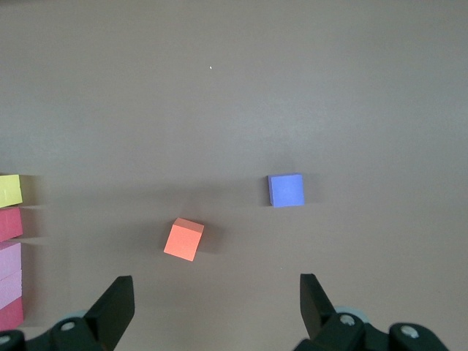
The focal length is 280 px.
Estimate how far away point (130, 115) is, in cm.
59.0
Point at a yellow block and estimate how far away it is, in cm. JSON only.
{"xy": [10, 190], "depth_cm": 58.1}
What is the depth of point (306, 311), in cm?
14.1
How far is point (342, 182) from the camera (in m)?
0.599
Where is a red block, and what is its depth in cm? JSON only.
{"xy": [10, 217], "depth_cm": 58.2}
